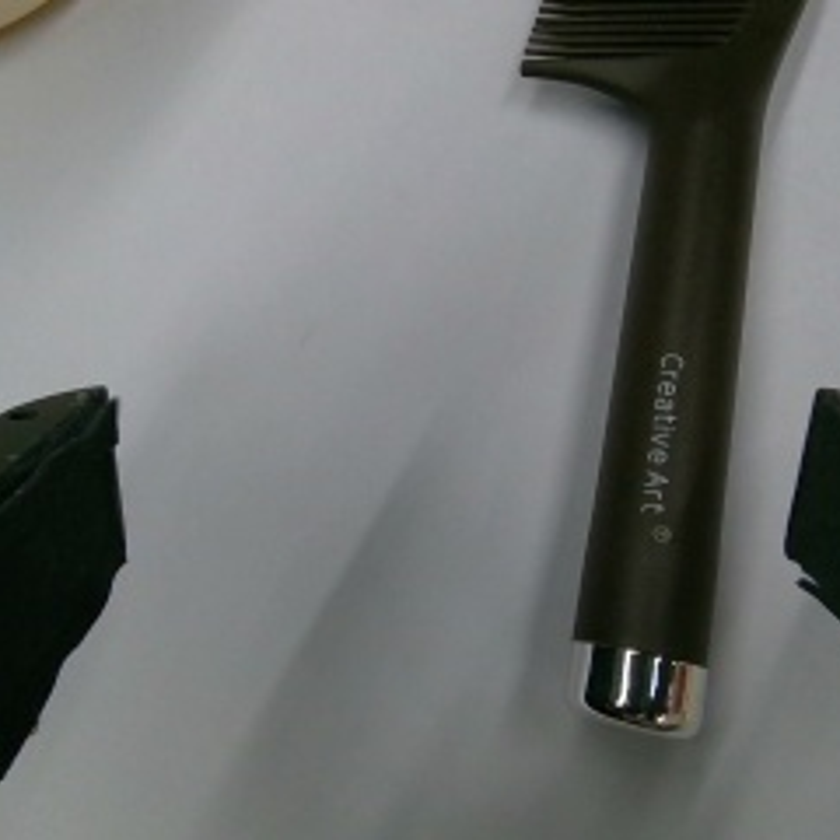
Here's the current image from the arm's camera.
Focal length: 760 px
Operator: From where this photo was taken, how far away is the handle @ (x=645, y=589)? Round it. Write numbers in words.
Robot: eleven centimetres
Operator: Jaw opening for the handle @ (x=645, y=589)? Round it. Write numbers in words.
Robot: two centimetres
